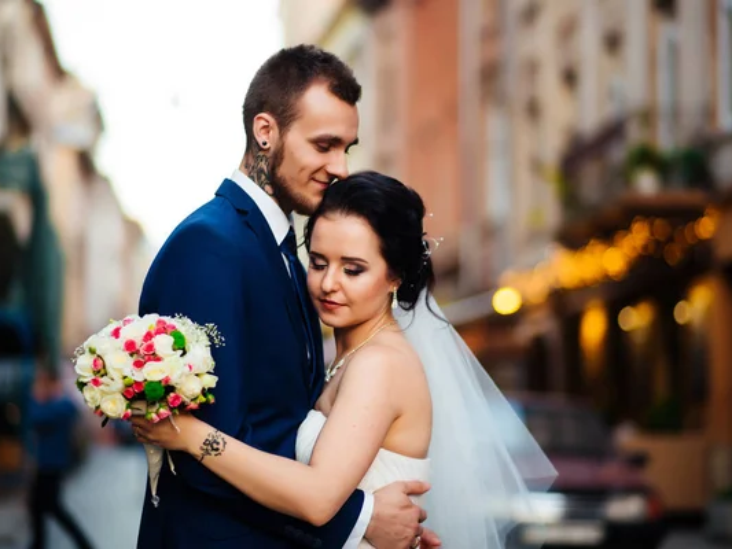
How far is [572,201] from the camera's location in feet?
94.6

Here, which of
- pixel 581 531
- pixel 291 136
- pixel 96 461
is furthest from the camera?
pixel 96 461

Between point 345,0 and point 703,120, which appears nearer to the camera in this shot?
point 703,120

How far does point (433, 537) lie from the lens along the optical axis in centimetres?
398

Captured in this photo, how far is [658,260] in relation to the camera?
2679cm

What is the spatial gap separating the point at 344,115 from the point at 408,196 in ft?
1.02

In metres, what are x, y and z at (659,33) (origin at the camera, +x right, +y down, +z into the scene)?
(5.39, -4.42, 27.39)

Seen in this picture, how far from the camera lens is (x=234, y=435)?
3.55 m

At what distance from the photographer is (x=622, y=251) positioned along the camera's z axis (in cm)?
2806

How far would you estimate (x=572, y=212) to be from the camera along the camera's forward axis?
28900 millimetres

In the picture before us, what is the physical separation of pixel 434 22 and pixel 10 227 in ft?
106

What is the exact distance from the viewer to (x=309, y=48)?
3.97 m

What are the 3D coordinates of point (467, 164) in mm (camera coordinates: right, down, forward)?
(3035, -3302, 44570)

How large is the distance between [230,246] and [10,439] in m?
21.9

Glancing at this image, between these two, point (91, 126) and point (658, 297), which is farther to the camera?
point (91, 126)

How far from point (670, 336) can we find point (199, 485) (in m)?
24.1

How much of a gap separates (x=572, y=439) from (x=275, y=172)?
1226 cm

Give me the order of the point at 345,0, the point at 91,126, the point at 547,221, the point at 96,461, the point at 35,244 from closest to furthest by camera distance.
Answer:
the point at 35,244 < the point at 547,221 < the point at 96,461 < the point at 345,0 < the point at 91,126

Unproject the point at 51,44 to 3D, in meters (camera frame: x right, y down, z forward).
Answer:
(-12.50, -9.15, 59.28)

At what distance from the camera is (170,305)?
3622 millimetres

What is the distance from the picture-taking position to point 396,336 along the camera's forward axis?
13.2 feet

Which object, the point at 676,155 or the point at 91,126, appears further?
the point at 91,126

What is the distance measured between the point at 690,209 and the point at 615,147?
2893 millimetres
